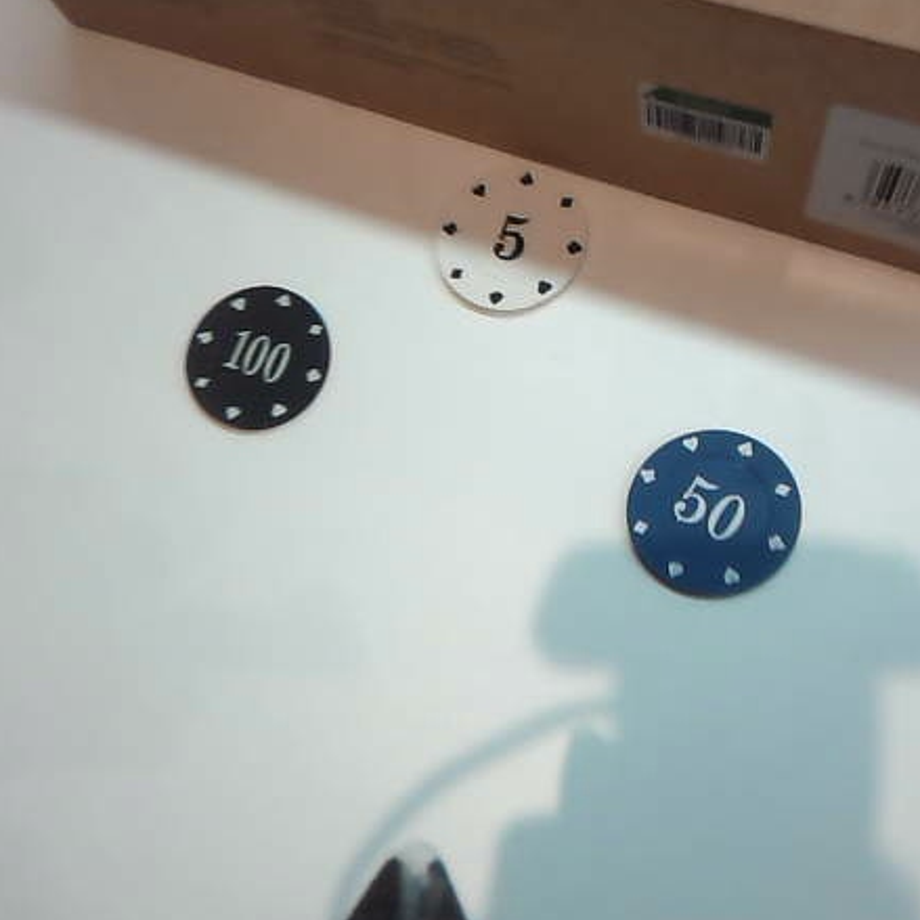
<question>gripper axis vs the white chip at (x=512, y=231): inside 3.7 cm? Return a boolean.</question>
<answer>true</answer>
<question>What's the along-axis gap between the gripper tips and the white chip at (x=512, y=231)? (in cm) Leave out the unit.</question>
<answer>17.4</answer>
